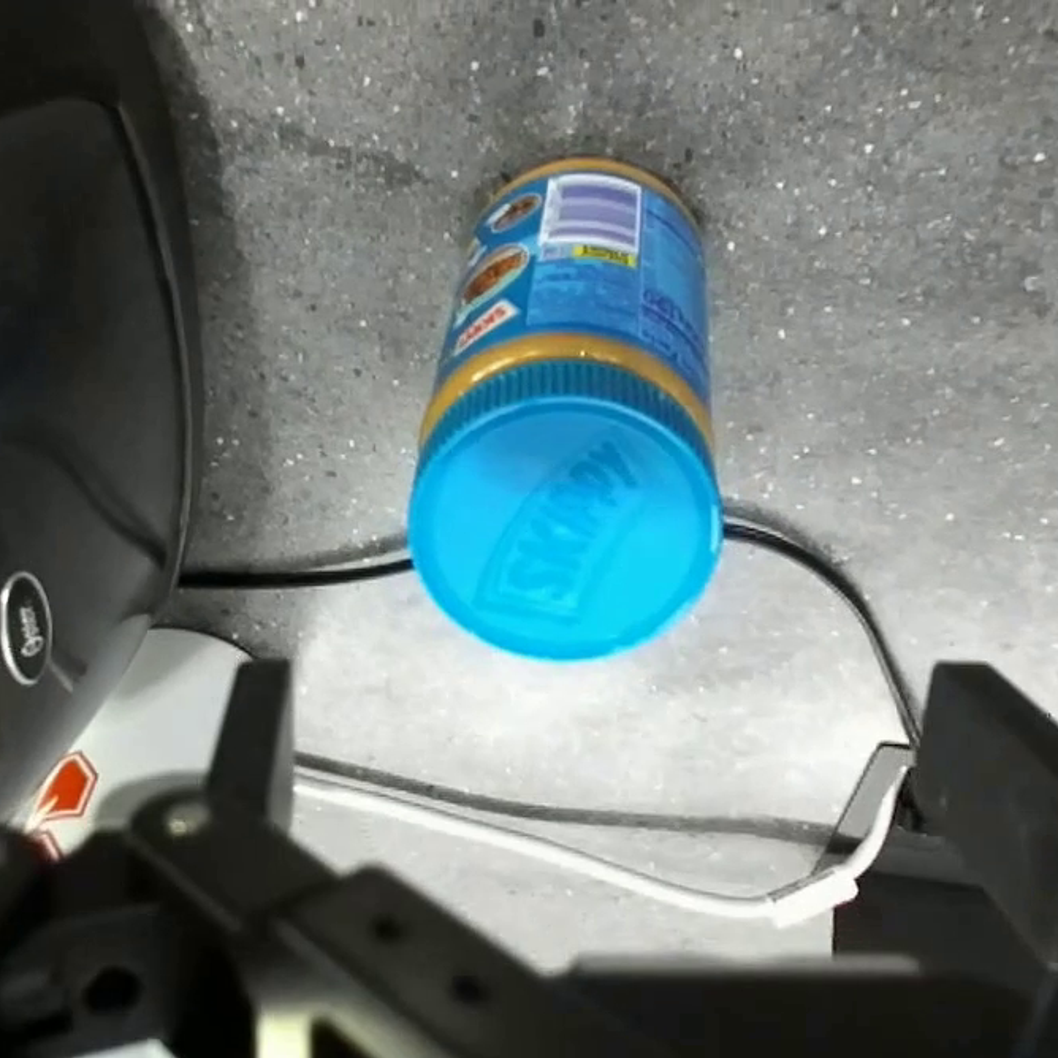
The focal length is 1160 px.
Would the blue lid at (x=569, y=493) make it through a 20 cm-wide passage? yes
